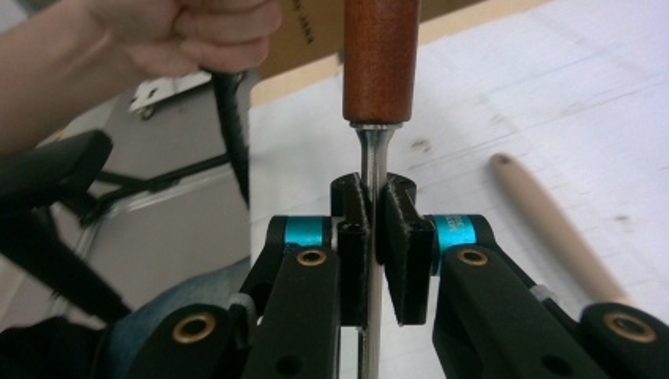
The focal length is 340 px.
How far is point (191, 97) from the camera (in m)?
2.004
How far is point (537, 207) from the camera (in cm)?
23.0
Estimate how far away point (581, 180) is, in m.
0.250
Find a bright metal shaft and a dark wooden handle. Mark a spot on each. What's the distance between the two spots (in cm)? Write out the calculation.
Bright metal shaft: pixel (374, 135), depth ≈ 9.1 cm
Dark wooden handle: pixel (382, 21), depth ≈ 8.8 cm
Offset across the image ≈ 2.9 cm
Depth offset = 9.1 - 8.8 = 0.3 cm
Total distance = √(offset across the image² + depth offset²) = √(2.9² + 0.3²) = 2.9 cm
